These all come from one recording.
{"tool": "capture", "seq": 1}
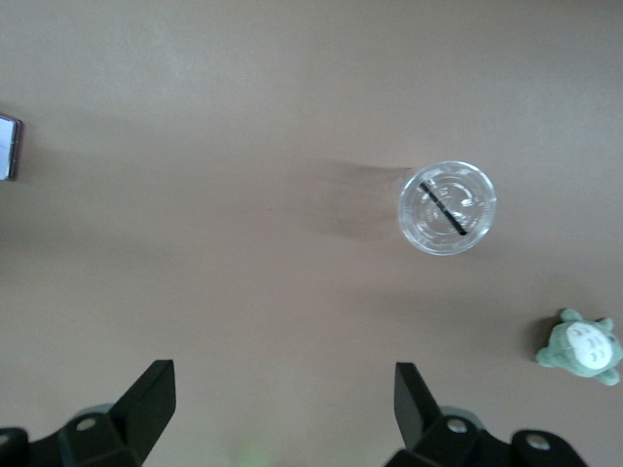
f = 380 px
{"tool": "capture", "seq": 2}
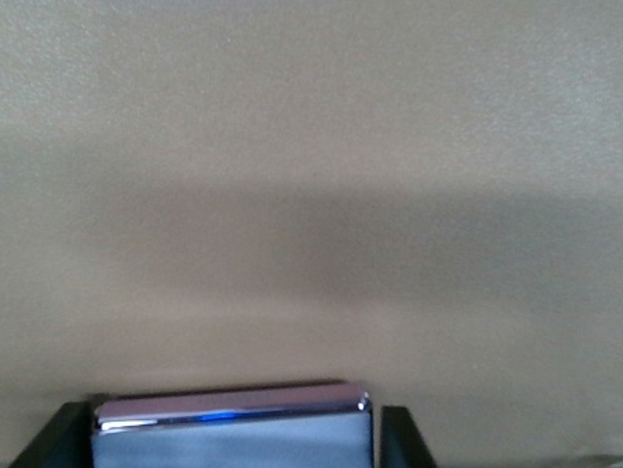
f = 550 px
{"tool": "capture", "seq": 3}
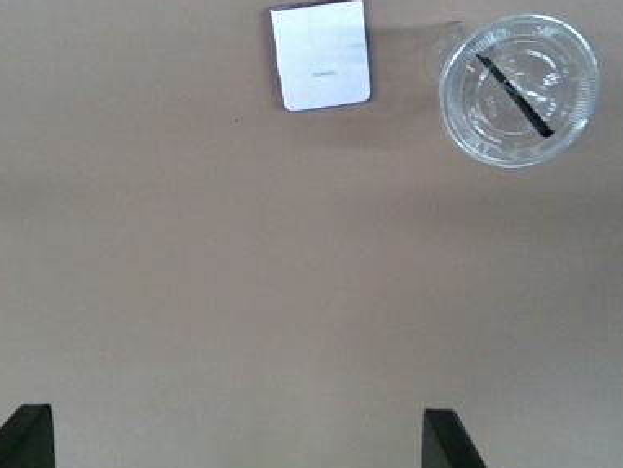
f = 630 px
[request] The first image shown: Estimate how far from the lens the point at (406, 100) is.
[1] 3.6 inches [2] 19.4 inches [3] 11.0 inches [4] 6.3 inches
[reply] 2
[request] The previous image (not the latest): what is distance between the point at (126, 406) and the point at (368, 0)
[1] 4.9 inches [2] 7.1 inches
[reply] 1
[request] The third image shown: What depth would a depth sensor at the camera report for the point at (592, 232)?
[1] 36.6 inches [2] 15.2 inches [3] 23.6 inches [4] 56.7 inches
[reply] 3
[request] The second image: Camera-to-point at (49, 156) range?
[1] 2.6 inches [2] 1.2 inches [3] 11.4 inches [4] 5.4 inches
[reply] 4
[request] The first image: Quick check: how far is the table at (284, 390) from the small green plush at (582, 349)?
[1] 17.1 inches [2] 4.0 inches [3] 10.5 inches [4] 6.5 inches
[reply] 1
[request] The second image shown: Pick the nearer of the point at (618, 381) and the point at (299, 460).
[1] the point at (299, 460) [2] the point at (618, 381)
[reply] 1
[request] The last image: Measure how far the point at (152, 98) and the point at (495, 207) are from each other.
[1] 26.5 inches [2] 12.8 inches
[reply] 2
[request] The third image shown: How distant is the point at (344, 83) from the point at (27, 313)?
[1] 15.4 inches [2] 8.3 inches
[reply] 1
